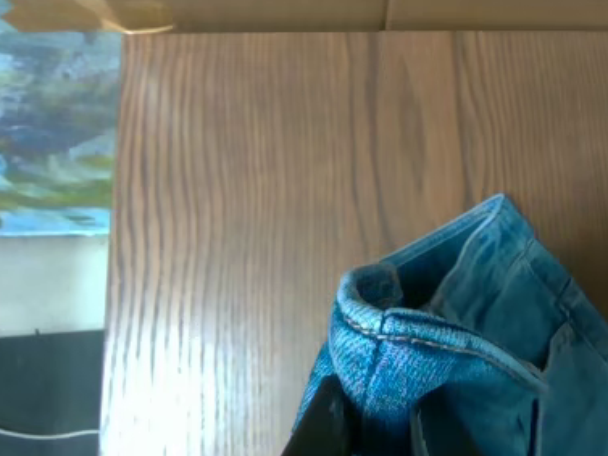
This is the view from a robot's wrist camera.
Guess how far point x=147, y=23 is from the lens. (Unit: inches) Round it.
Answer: about 17 in
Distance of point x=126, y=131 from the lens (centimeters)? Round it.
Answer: about 41 cm
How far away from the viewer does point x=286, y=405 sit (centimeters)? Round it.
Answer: about 36 cm
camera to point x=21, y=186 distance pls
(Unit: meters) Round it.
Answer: about 0.91 m
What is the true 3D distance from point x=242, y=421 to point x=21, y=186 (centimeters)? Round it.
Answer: about 70 cm
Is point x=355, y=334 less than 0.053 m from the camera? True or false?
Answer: false
